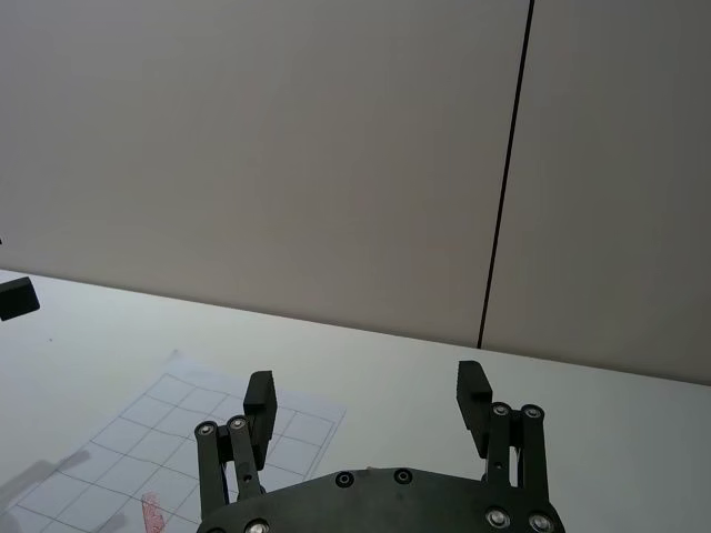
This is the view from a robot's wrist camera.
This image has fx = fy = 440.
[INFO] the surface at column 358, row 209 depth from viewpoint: 20 in
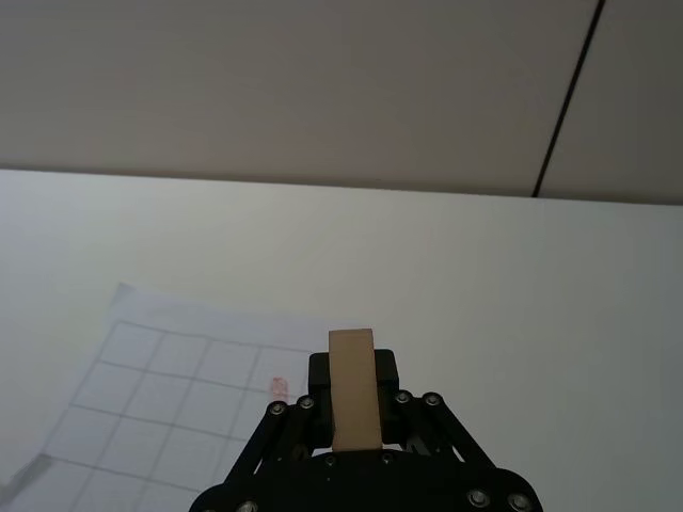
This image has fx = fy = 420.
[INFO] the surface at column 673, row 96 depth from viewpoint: 11 in
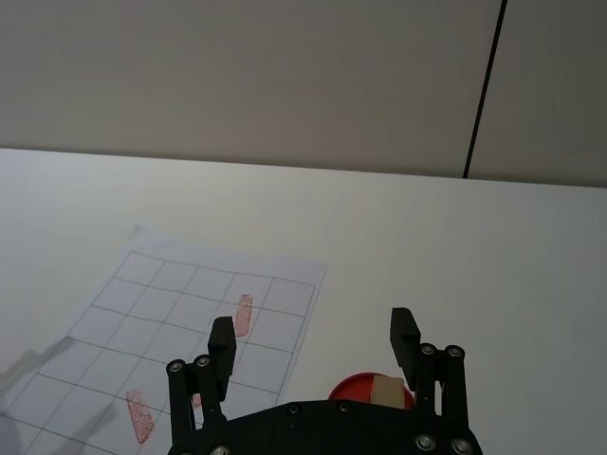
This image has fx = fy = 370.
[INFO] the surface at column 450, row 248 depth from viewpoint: 14 in
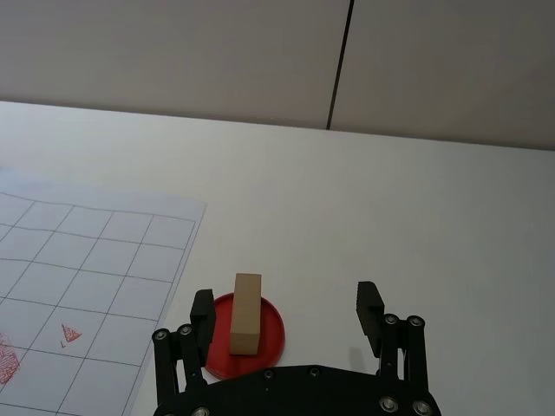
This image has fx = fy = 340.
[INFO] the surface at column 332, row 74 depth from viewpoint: 15 in
